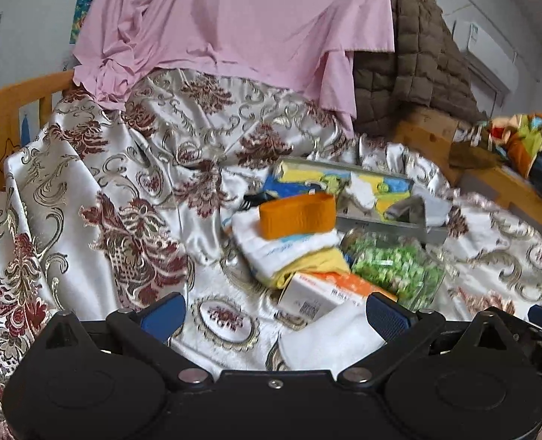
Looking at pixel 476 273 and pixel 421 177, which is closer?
pixel 476 273

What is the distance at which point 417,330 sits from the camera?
77 mm

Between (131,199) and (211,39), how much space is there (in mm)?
871

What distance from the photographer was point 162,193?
40.5 centimetres

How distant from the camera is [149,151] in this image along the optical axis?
46.0cm

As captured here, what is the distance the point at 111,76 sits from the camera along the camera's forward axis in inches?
27.55

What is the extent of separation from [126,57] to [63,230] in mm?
883

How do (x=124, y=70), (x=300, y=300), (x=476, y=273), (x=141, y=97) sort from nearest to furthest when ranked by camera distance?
(x=300, y=300) < (x=476, y=273) < (x=141, y=97) < (x=124, y=70)

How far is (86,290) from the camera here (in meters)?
0.197

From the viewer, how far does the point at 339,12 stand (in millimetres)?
854

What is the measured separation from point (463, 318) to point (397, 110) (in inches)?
31.16

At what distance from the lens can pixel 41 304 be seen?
0.516 ft

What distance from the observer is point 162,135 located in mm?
579

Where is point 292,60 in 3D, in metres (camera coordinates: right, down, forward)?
(0.088, -0.684, 1.057)

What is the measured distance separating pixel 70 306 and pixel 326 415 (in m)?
0.224

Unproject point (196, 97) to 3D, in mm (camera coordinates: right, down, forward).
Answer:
(-213, -348, 724)

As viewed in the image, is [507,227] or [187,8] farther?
[187,8]

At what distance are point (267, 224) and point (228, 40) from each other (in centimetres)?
92.8

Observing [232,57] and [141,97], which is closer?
[141,97]

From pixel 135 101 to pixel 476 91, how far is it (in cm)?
216.4

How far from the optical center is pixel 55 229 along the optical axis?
0.224 meters

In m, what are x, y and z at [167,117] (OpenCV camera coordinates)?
(-0.248, -0.248, 0.611)

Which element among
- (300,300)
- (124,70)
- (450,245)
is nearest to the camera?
(300,300)
